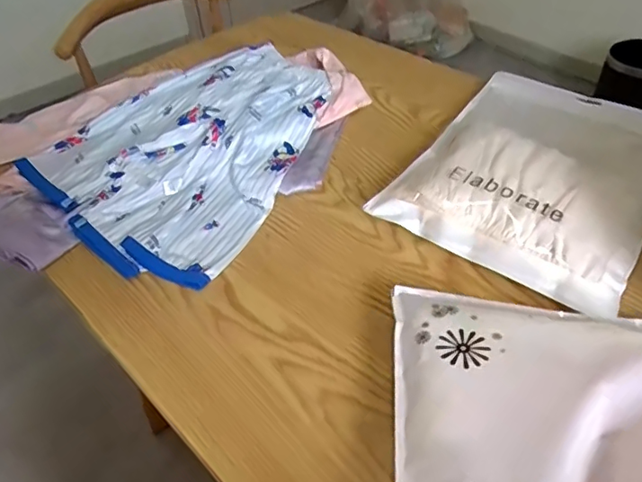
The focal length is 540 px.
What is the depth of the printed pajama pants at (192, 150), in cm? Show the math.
Opposite edges: (75, 236), (333, 92)
Actual size ≈ 36.4 cm
Size in the image = sqrt((333 - 75)^2 + (236 - 92)^2) = 295 px
Distance = focal length * actual size / size in the image = 540 * 36.4 / 295 = 66.6 cm
